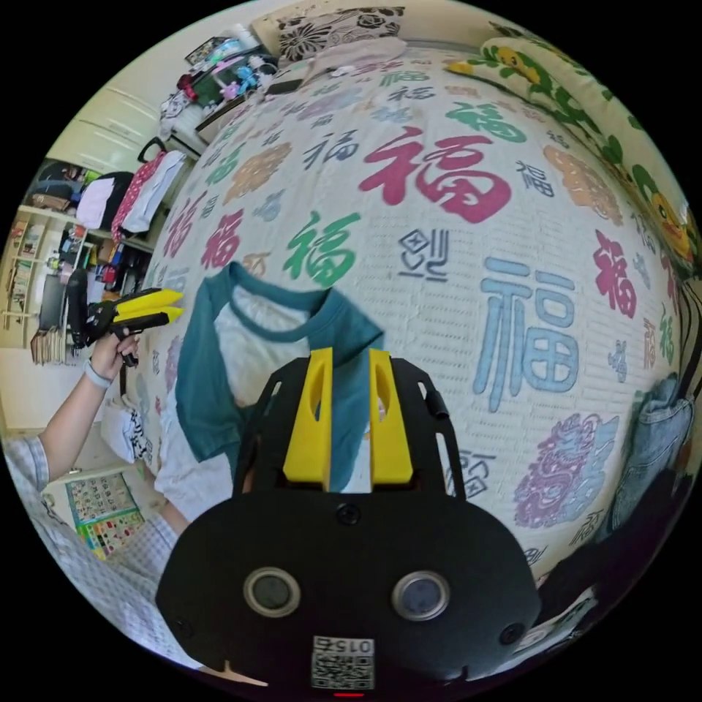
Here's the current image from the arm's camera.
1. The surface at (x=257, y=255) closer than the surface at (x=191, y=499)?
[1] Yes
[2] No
[1] Yes
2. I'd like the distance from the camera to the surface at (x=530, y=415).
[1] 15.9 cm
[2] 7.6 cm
[1] 15.9 cm
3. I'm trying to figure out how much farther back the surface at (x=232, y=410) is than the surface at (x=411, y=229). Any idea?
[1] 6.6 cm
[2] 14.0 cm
[1] 6.6 cm
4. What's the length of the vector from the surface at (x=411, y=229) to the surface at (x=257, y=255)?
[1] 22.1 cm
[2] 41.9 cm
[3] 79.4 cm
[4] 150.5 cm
[1] 22.1 cm
